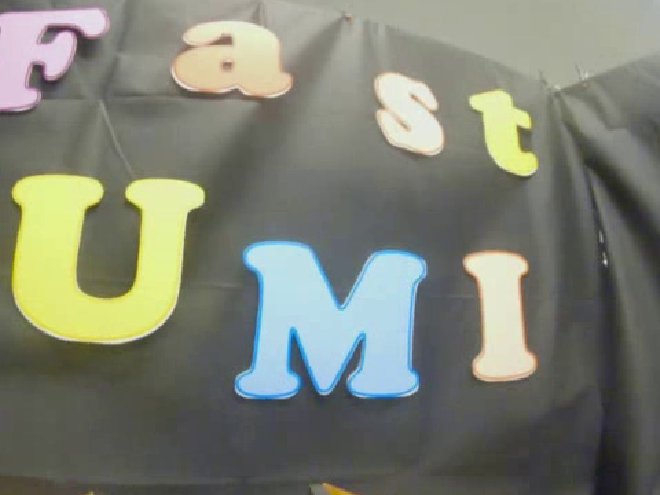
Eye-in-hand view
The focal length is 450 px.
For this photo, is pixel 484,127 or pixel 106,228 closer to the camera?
pixel 106,228

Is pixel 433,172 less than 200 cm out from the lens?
yes

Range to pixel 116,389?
63 cm

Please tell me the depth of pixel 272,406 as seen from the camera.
73 cm

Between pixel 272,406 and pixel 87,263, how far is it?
44 cm

